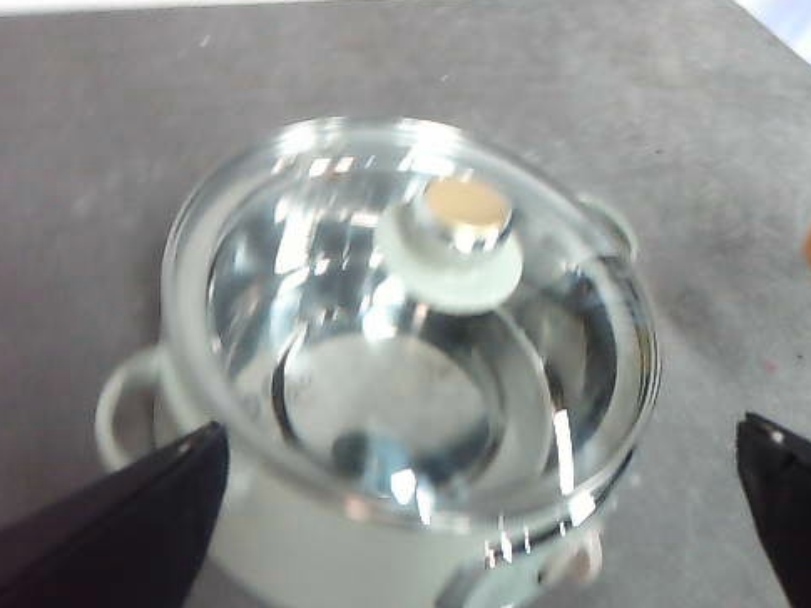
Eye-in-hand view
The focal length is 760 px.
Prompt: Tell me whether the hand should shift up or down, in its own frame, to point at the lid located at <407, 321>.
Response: down

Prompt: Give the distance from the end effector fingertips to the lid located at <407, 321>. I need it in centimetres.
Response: 36.9 cm

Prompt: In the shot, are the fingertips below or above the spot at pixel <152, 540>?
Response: above

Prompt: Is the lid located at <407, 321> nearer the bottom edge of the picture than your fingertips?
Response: no

